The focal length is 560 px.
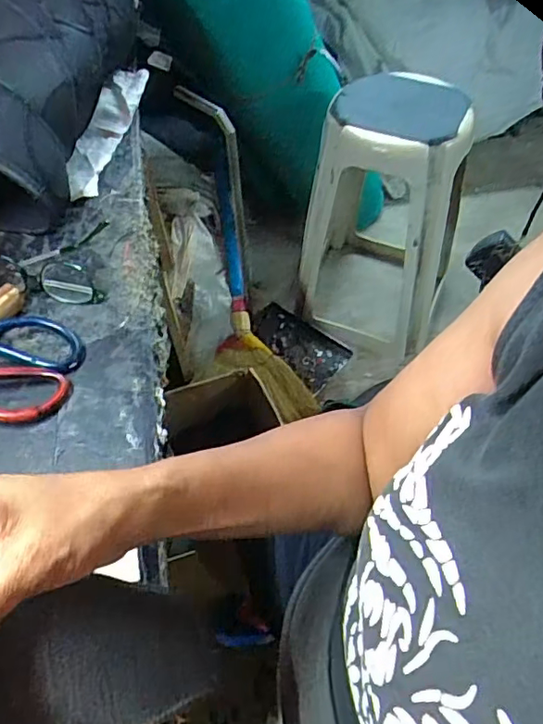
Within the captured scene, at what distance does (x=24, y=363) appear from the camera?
494mm

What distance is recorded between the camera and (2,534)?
0.800 ft

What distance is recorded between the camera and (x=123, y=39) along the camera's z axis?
74.9 cm

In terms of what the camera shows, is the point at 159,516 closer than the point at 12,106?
Yes

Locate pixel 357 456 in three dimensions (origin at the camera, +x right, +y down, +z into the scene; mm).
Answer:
(59, 66, 387)

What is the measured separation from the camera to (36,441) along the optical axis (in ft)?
1.514

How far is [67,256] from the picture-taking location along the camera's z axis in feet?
1.929

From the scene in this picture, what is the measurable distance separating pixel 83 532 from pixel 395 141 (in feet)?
3.125

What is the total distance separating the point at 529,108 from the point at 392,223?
59.2cm

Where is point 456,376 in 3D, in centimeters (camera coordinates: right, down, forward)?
(10.5, 0.8, 31.6)

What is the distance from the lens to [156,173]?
1.274m

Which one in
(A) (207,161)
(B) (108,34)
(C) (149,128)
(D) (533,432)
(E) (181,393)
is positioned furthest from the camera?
(A) (207,161)

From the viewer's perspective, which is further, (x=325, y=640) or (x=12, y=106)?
(x=12, y=106)

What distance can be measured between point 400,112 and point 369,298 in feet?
1.864

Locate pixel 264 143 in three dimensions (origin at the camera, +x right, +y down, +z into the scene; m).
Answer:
(-0.017, -0.526, 1.344)

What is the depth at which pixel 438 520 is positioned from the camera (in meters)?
0.265

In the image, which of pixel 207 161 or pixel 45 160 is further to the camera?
pixel 207 161

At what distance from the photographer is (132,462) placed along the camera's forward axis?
0.449 metres

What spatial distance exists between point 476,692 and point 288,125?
1.286 metres

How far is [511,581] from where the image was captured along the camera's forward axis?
0.753 feet

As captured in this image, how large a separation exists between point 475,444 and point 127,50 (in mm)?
752

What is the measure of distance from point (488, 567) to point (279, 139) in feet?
4.155

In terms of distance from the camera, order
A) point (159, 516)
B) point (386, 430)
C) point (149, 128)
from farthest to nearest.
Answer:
1. point (149, 128)
2. point (386, 430)
3. point (159, 516)
